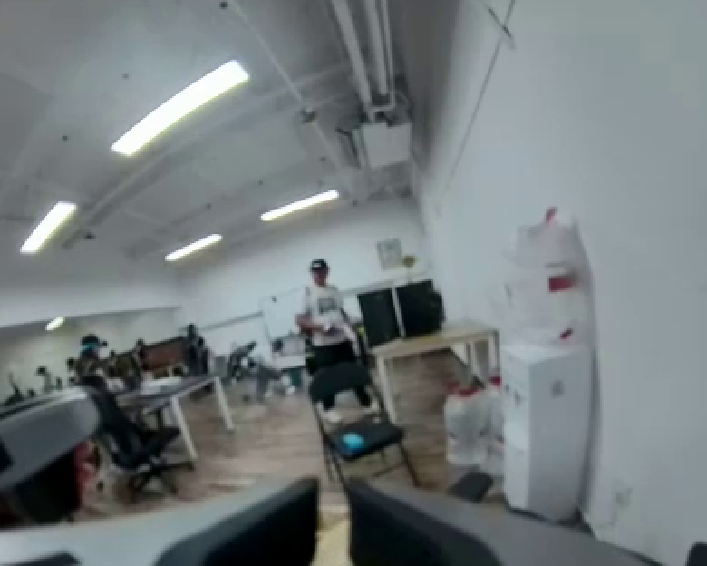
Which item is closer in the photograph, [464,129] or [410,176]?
[464,129]

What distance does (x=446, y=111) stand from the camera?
201.7 cm

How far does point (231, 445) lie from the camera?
2.30m

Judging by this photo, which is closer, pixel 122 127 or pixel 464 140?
pixel 464 140

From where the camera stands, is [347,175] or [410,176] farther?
[410,176]

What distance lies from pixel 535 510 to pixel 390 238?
489.1 cm

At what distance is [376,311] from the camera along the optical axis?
2.28m

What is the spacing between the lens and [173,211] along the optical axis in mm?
4117

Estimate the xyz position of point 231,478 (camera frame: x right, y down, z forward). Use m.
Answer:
(-0.992, 1.556, 1.689)

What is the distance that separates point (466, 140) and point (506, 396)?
5.490ft

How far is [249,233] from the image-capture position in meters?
5.44

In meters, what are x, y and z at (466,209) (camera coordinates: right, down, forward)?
(0.943, -0.632, 2.242)

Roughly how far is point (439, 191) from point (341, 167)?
146.7 cm

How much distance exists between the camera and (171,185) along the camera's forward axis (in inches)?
135.83

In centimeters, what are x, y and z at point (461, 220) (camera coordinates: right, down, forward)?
(99.5, -59.8, 249.7)

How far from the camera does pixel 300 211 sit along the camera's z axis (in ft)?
17.69

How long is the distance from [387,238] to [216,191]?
3157mm

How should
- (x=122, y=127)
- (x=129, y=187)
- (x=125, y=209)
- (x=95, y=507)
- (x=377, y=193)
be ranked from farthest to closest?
(x=377, y=193) → (x=125, y=209) → (x=129, y=187) → (x=122, y=127) → (x=95, y=507)

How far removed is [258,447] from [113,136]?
146.10 inches

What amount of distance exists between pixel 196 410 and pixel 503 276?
14.649 ft

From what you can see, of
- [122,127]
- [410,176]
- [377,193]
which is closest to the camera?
[122,127]

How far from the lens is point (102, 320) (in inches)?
178.56

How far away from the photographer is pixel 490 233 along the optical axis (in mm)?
1826
